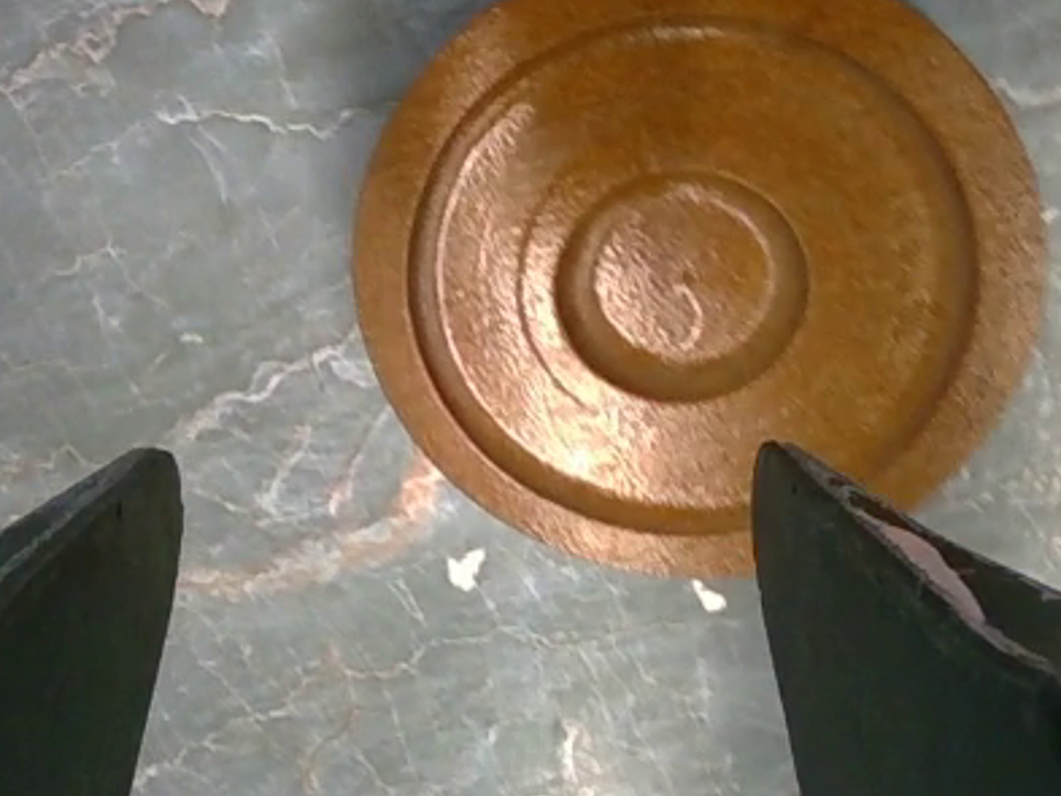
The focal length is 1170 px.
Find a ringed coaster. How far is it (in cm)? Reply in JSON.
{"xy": [697, 238], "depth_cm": 19.1}
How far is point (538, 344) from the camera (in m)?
0.202
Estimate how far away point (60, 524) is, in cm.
11.3
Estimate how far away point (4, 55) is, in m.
0.203
